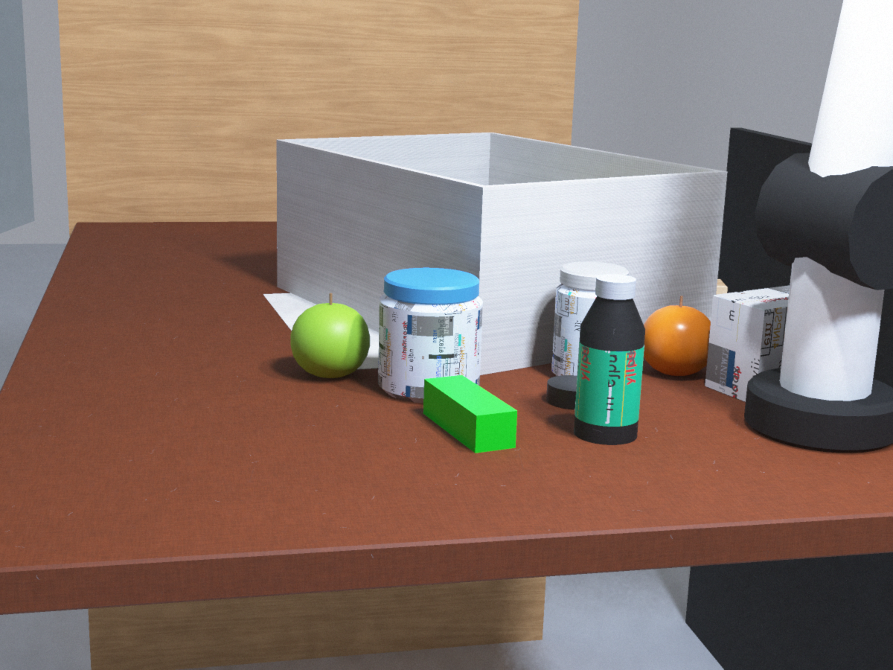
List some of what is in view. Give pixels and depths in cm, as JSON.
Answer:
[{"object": "bottle", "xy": [610, 365], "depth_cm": 90.6}, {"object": "block", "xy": [470, 413], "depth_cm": 89.8}]

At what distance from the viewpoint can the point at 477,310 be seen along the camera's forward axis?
1.004 m

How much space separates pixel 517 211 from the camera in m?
1.069

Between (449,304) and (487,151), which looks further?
(487,151)

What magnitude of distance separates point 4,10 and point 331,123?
4313 millimetres

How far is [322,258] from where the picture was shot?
1.303 meters

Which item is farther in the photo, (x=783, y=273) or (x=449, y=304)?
(x=783, y=273)

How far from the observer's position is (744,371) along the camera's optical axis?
3.389 feet

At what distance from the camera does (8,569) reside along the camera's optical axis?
69.2 cm

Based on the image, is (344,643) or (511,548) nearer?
(511,548)

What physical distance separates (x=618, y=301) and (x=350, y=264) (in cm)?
41.9

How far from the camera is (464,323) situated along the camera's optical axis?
39.12 inches

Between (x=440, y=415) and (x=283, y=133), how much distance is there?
0.958 m

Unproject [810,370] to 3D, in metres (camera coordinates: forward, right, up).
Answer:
(0.934, 0.282, -0.027)

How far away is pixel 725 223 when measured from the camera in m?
1.996

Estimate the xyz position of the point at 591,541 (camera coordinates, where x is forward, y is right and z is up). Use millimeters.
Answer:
(767, 92, -131)

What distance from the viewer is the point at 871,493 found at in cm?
84.5

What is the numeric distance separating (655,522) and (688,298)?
0.474 m
